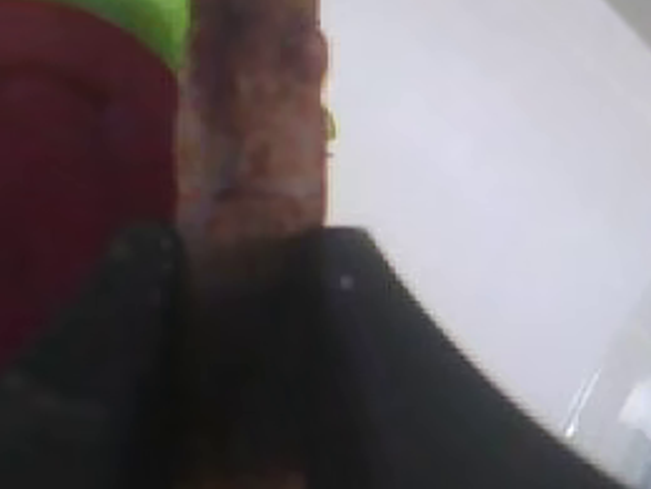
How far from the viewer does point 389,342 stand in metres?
0.10

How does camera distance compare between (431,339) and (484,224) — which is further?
(484,224)

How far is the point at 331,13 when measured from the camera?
9.35 inches

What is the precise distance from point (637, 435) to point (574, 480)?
21.4 cm

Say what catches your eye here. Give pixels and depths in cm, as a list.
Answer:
- brown patty [261,43]: 12.1 cm

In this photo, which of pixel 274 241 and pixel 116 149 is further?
pixel 116 149

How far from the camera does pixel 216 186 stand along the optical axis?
0.12 metres

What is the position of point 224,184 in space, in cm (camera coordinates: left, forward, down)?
(1.0, 11.5, -0.6)

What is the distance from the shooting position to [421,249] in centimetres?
25.4

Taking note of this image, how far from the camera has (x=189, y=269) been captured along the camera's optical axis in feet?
0.37

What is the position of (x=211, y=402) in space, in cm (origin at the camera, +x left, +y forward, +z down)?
(1.1, 11.7, 1.5)

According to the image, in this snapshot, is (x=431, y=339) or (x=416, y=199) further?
(x=416, y=199)

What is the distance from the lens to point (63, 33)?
0.630 ft

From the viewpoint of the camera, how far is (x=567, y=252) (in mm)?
270

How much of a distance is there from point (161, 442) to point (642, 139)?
7.57 inches

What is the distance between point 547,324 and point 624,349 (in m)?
0.02

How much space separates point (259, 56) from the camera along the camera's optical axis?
12.0 centimetres
